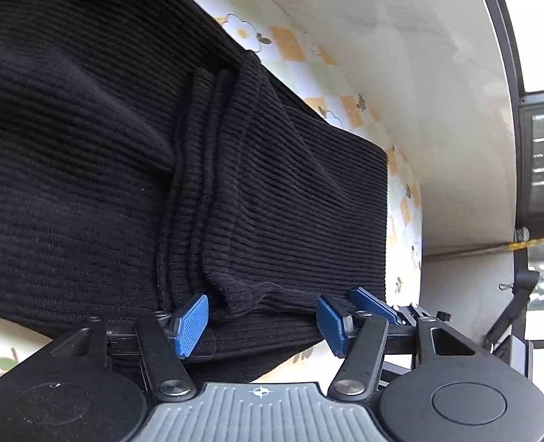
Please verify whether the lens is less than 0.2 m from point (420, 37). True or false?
false
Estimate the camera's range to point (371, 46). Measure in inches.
15.4 in
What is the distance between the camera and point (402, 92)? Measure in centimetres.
43.1 cm
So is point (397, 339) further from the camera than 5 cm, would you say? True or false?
true
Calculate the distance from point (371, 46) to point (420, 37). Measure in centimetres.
8.3 cm
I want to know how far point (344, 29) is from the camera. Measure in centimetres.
38.6 cm
